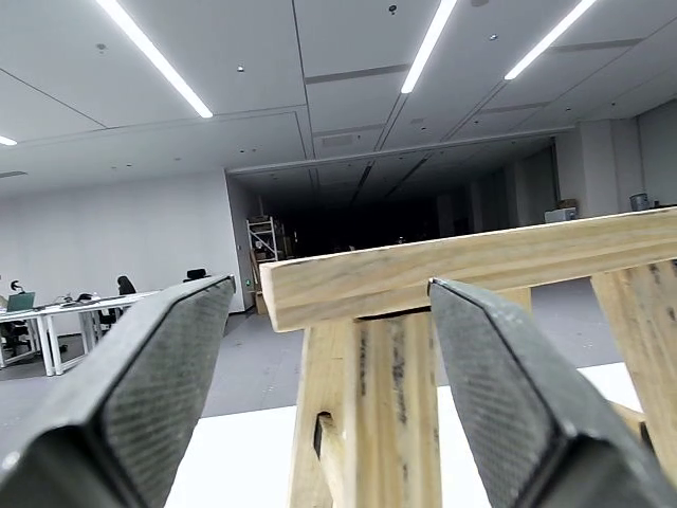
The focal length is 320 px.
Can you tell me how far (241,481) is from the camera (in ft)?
1.122

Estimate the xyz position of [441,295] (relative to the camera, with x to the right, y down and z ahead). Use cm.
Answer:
(2.9, 0.7, 9.0)

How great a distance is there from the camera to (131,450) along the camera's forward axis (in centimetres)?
5.4

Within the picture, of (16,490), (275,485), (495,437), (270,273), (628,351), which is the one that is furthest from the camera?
(275,485)

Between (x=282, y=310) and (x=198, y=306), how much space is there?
0.045m

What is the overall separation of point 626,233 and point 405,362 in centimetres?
13.8

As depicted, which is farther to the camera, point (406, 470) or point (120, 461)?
point (406, 470)

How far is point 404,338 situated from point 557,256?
3.38 inches

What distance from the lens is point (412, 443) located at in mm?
131

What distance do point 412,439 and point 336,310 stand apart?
6.2 cm

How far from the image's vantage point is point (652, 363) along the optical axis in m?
0.199

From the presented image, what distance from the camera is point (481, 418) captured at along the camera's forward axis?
0.227 ft

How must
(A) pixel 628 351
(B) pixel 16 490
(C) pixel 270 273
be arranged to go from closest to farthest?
(B) pixel 16 490, (C) pixel 270 273, (A) pixel 628 351

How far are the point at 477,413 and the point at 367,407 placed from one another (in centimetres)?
6.6

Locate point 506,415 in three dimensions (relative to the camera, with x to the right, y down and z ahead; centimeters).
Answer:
(3.1, 2.7, 5.9)

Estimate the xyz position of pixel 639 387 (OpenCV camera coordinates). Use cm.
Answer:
(18.9, 7.4, 20.0)

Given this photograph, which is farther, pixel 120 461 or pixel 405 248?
pixel 405 248

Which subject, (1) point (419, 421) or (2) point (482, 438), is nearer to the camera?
(2) point (482, 438)

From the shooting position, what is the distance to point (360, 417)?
129mm

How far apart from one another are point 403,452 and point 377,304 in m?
0.061

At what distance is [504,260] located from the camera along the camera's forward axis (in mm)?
143

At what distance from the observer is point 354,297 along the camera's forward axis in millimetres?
129

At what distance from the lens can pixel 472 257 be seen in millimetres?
139
